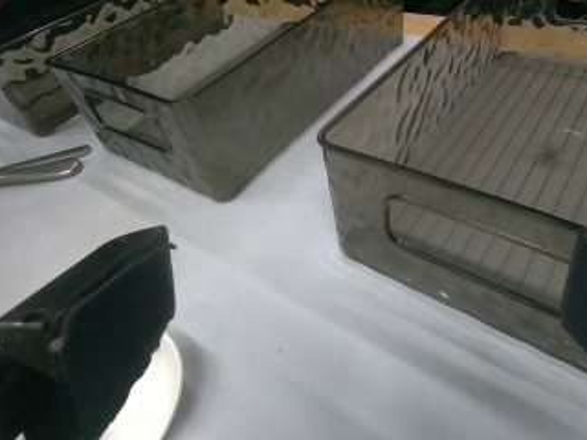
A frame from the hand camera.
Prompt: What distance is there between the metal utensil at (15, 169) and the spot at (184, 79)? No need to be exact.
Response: roughly 6in

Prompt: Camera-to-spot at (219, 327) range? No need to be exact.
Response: About 8in.

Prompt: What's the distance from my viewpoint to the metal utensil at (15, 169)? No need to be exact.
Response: I'd estimate 13in.

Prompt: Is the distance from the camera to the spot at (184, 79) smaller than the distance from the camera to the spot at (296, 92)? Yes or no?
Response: No.

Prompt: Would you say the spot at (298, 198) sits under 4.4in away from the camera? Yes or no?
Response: No.

